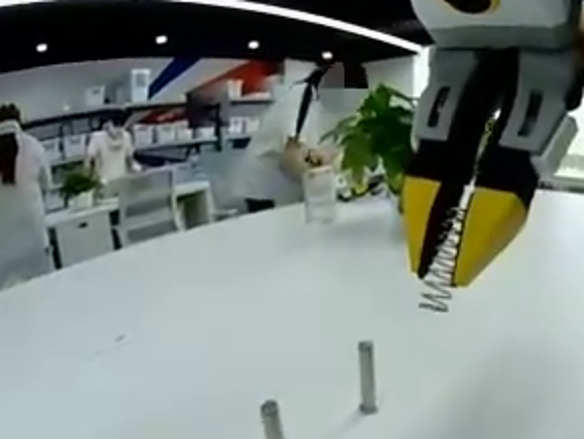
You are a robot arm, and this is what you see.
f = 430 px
<question>Give me the difference in range between point (178, 99) and point (347, 282), the first being farther. Answer in m. No need to be exact. Digits only.</question>
<answer>5.00</answer>
<question>is point (103, 89) further away than 9.8 metres from cam</question>
<answer>no</answer>
<question>What's the as-the-crow-flies distance from point (67, 401) to point (347, 282)? Answer in m. No need to be exact. Digits only.</question>
<answer>0.42</answer>
<question>Find which of point (67, 401) and point (101, 79) lies farther from the camera.</question>
<answer>point (101, 79)</answer>
<question>Camera-wise, point (440, 202) or point (206, 369), which is closer?</question>
<answer>point (440, 202)</answer>
